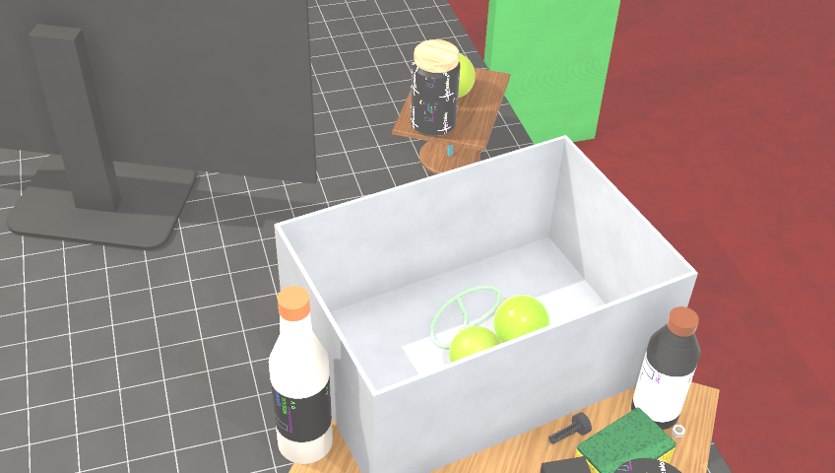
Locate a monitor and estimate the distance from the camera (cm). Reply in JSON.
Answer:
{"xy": [150, 107], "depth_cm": 126.2}

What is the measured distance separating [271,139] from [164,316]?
255 mm

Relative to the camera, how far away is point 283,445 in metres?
1.09

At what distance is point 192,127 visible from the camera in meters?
1.27

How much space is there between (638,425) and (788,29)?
9.017 feet

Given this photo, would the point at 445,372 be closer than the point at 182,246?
Yes

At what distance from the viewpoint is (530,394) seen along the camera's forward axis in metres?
1.08

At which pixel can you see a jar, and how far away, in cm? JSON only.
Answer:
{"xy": [434, 88], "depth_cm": 128.8}

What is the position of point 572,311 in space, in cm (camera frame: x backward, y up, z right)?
(-126.1, -9.3, 19.2)

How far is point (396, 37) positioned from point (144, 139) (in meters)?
0.55

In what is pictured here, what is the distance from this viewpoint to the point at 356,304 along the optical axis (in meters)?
1.26

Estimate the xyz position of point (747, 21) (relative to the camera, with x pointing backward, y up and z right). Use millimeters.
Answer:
(-3507, 743, 1140)

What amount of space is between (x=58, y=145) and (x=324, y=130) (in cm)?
38.3

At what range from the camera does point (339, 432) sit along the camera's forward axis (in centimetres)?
112.5

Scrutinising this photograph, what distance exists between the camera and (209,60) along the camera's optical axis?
120.0 cm

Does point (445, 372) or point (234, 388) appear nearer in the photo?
point (445, 372)

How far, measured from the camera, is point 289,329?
0.97 metres

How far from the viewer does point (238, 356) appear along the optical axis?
3.944 feet

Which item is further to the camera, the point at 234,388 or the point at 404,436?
the point at 234,388
